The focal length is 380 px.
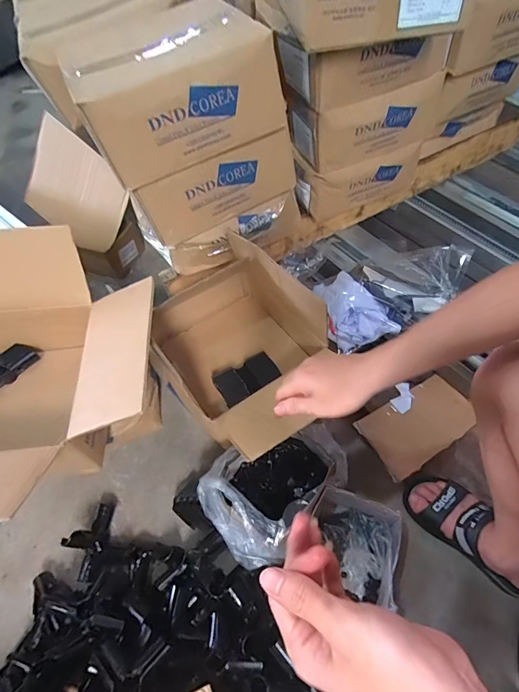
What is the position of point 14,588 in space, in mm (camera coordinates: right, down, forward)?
(-425, 431, 709)

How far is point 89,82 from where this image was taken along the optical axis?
0.649m

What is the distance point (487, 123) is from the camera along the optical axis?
41.61 inches

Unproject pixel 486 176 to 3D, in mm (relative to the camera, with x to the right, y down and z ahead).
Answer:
(764, -564, 1218)

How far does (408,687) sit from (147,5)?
1.057 meters

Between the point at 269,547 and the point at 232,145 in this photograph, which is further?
the point at 232,145

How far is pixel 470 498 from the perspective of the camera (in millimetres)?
647

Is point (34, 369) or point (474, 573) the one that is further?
point (34, 369)

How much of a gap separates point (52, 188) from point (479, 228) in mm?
1157

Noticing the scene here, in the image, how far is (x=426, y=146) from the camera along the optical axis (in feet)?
3.280

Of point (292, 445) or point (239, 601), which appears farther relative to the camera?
point (292, 445)

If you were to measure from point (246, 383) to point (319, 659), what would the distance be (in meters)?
0.605

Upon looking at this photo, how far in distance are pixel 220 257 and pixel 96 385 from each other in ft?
1.309

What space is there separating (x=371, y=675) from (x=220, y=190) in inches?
29.23

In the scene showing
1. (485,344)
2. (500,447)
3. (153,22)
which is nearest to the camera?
(485,344)

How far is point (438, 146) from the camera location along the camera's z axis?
102.6cm

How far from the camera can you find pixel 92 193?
1.081 metres

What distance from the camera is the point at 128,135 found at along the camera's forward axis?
2.032ft

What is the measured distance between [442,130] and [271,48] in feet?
2.037

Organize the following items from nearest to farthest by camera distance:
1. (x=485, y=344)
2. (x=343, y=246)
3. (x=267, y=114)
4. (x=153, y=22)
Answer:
1. (x=485, y=344)
2. (x=267, y=114)
3. (x=153, y=22)
4. (x=343, y=246)

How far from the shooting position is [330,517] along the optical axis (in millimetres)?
679

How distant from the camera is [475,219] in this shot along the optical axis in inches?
40.90

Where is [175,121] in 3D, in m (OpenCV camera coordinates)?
(-0.123, -0.343, 0.622)
